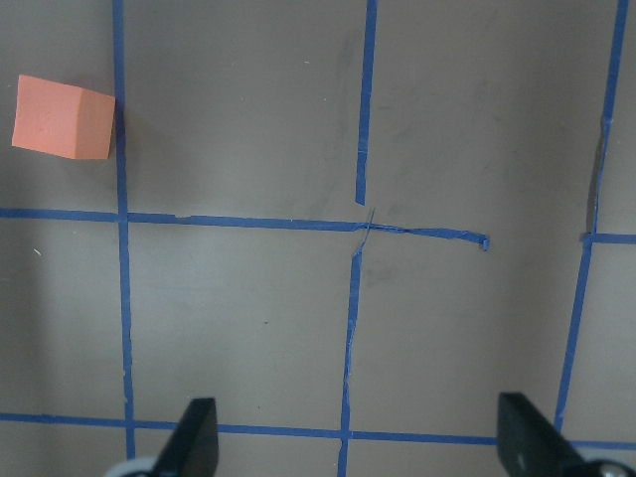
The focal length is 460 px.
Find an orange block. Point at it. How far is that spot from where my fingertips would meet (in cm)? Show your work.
Where the fingertips would meet: pixel (354, 406), depth ≈ 16.0 cm
Orange block: pixel (63, 119), depth ≈ 40.1 cm
Ahead = object depth − fingertip depth = 40.1 − 16.0 = 24.1 cm
Right of the fingertips ≈ -23.6 cm
Down from the fingertips ≈ -16.3 cm
Straight-line distance = √(ahead² + right² + down²) = √(24.1² + (-23.6)² + (-16.3)²) = 37.5 cm
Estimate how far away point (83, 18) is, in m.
0.442
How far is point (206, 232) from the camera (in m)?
0.481
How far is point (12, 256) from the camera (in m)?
0.490
